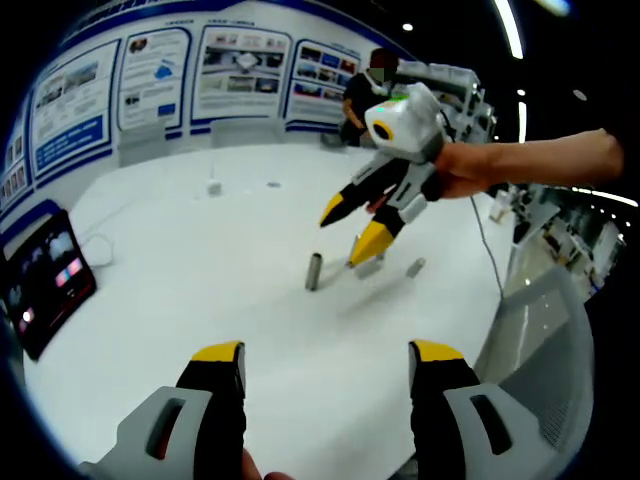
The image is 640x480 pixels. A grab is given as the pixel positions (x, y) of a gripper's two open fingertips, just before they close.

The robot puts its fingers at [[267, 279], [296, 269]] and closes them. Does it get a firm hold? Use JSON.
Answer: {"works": false, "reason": "misses"}

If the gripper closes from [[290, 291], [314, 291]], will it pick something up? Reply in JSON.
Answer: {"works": false, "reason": "misses"}

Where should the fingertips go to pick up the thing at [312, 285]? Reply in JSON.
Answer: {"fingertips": [[290, 273], [334, 273]]}

